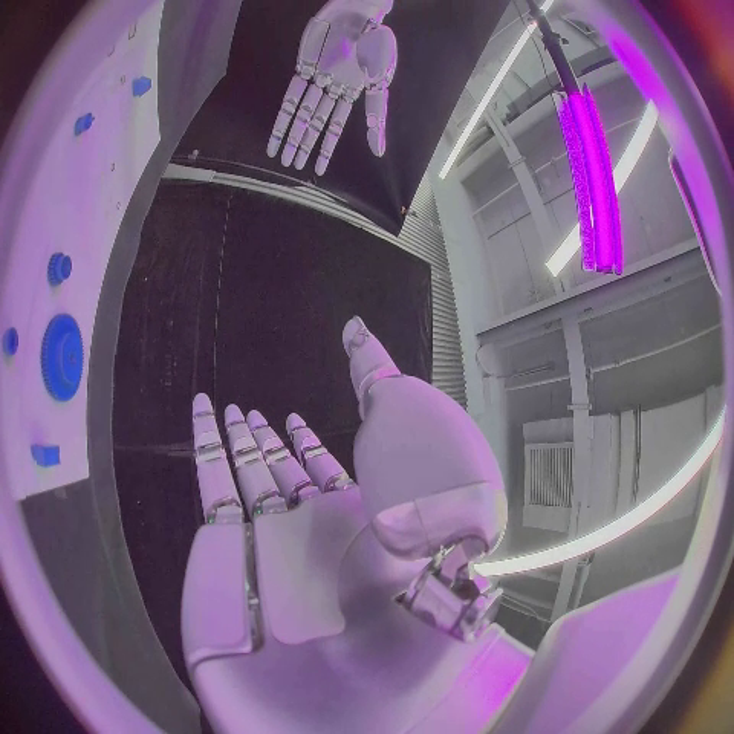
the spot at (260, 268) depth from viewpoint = 739 mm
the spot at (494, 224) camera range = 2111 mm
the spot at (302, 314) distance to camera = 842 mm
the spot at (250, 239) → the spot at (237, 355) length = 379 mm
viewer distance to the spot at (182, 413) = 570 mm
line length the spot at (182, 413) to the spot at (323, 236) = 846 mm
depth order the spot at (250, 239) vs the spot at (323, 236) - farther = The spot at (323, 236)
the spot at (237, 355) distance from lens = 704 mm
